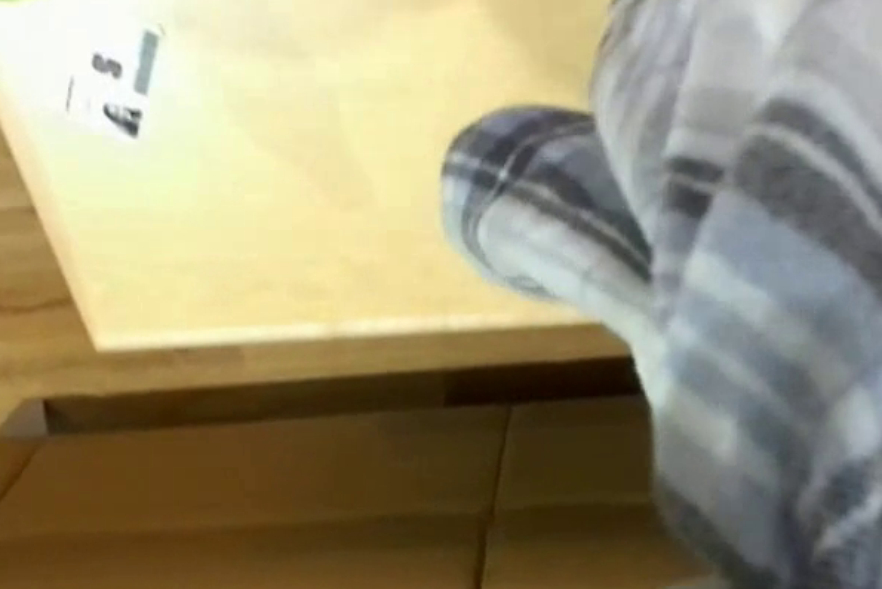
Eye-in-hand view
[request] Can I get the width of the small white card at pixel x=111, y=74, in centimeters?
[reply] 5.4 cm
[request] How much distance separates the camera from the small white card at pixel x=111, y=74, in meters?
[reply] 0.725 m
